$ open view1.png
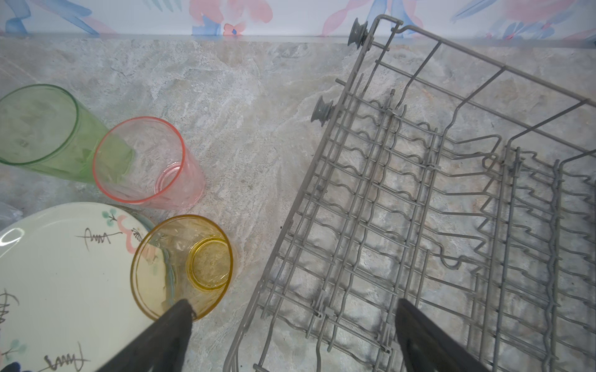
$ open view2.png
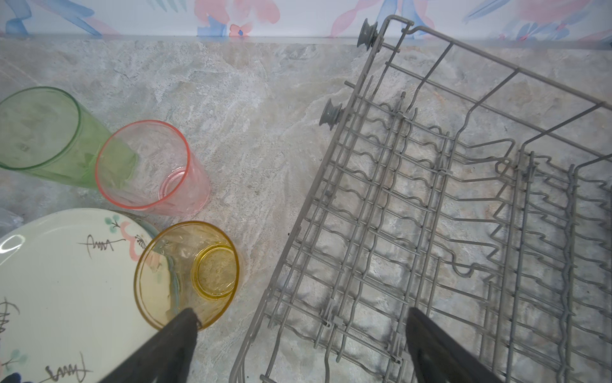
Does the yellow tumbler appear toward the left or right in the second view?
left
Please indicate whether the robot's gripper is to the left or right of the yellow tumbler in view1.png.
right
